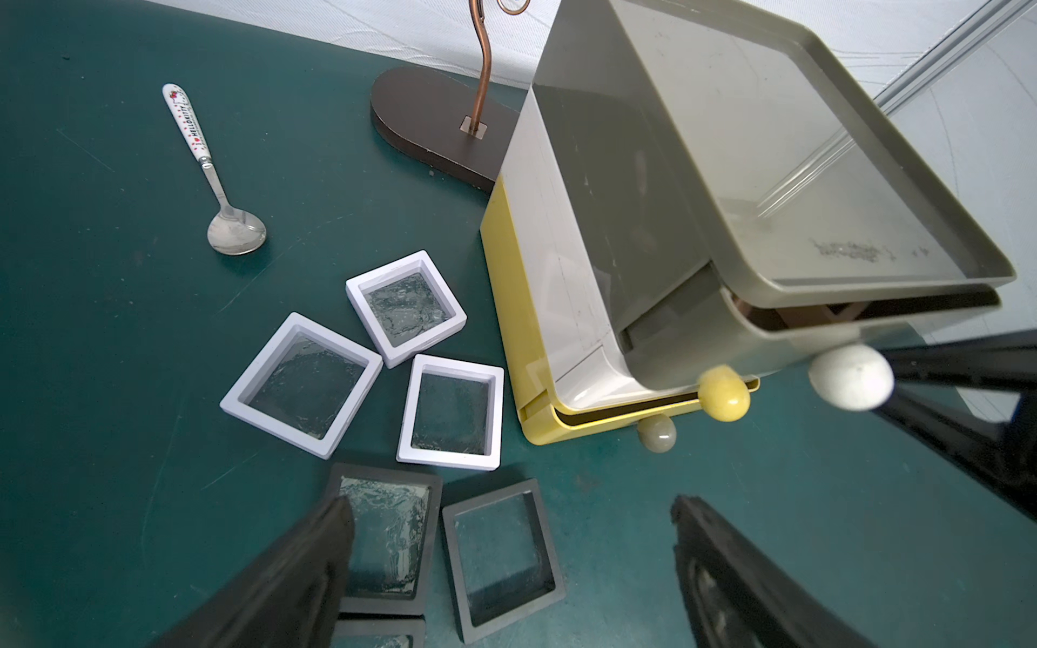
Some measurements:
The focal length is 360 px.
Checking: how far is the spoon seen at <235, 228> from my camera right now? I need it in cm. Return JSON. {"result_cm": 26.6}
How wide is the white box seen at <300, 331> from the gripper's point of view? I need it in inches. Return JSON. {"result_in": 2.8}
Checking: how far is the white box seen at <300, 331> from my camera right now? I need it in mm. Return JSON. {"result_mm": 253}
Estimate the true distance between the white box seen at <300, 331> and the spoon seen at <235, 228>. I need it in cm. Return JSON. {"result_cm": 9.1}
